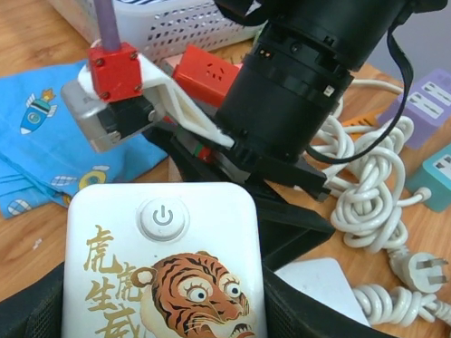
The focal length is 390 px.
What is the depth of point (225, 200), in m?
0.116
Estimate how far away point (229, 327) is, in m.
0.104
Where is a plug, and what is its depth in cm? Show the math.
Location: (417, 266)
Opposite edges: (412, 289), (422, 252)
Span in the image = √((422 - 412)² + (289 - 252)²) = 38 px
Physical span ≈ 3.3 cm
Distance = focal length · physical span / span in the image = 390 · 3.3 / 38 = 33.9 cm
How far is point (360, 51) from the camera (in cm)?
19.3
